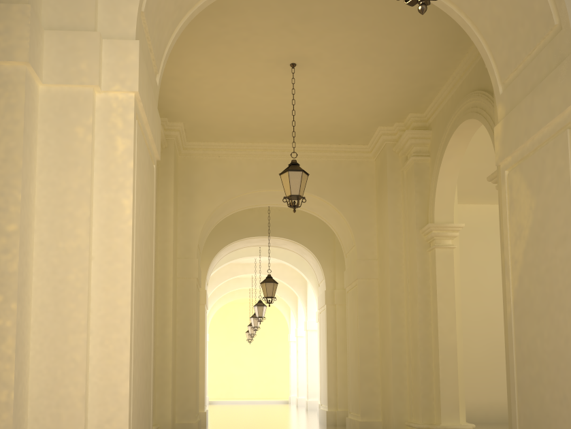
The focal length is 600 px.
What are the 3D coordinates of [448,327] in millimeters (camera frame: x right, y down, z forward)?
(3070, 2112, 11094)

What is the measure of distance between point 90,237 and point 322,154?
9848 mm

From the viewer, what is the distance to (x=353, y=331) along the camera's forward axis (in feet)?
44.7

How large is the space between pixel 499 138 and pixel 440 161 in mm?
4892

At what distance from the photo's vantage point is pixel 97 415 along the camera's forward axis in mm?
4195

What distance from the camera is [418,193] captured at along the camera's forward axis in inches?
477

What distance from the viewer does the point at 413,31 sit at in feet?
32.1

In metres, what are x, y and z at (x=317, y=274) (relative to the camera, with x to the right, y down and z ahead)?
(1.02, 1.90, 18.91)

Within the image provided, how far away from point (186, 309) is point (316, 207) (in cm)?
403

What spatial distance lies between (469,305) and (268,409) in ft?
38.9

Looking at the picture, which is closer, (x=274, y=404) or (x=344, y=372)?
(x=344, y=372)

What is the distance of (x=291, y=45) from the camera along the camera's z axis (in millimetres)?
10078

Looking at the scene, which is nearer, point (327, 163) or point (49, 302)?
point (49, 302)

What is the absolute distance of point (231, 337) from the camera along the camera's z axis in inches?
1528

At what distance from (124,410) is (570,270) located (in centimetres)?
381

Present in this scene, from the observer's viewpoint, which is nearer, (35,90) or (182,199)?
(35,90)

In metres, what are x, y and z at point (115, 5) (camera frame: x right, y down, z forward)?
(-1.36, -1.64, 5.08)

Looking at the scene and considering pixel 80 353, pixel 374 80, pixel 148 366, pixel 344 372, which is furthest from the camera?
pixel 344 372

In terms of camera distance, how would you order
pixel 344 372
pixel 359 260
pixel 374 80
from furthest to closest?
pixel 344 372, pixel 359 260, pixel 374 80

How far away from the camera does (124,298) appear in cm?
445

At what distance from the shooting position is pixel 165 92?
1147cm

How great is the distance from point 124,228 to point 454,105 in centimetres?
801

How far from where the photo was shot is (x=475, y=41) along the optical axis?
6880 mm
